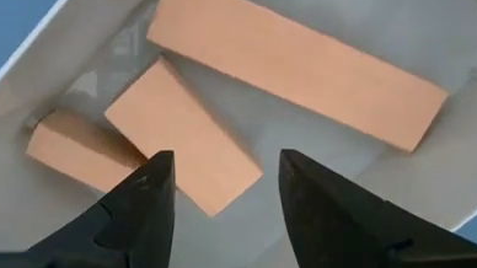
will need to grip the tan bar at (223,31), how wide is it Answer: 1.1 in.
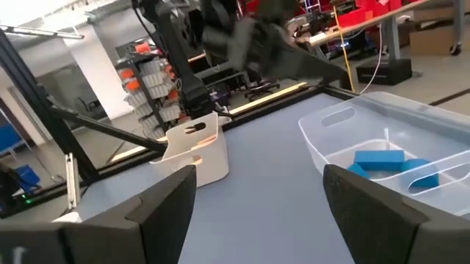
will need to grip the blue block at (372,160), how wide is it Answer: 1.1 in.
